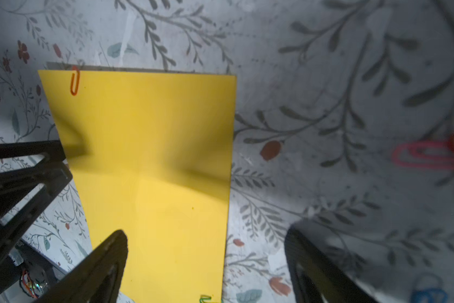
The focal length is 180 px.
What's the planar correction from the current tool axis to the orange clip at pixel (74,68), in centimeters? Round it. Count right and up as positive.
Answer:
-9, 7
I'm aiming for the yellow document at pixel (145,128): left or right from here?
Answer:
left
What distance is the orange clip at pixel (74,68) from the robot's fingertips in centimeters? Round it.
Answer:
14
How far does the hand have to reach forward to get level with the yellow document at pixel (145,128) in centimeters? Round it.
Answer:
4
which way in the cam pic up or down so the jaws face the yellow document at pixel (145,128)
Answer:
up
